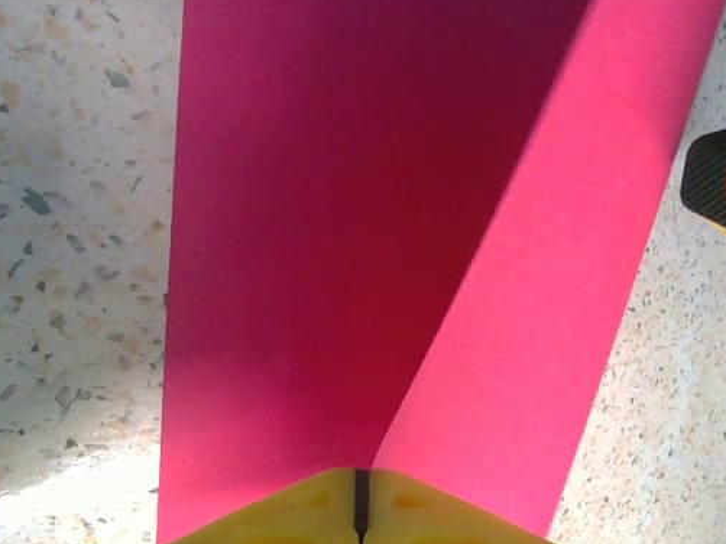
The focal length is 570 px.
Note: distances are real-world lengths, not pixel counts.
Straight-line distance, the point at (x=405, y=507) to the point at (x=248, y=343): 58 mm.
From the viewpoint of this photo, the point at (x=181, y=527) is 120 mm away.
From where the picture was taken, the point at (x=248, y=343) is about 123 mm away.
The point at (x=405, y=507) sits 76 mm from the camera.
